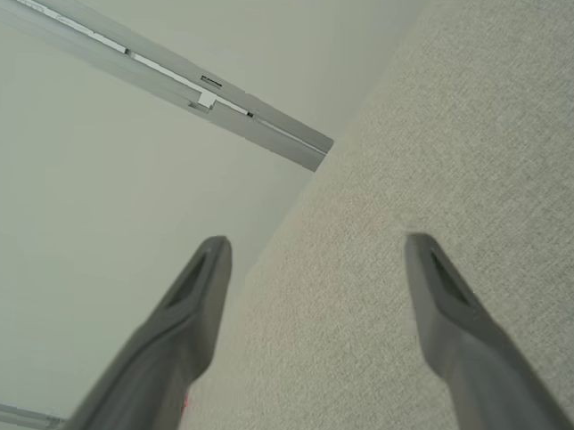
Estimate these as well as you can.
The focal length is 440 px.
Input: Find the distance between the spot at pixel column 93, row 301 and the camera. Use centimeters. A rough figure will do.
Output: 96 cm
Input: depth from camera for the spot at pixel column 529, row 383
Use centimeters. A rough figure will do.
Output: 7 cm
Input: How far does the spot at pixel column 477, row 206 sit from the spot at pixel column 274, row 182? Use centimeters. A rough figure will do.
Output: 63 cm
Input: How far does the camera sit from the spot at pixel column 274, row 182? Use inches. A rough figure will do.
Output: 33 in
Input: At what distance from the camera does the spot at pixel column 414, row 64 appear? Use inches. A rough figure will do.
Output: 14 in
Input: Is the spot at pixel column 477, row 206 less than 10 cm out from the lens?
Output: No
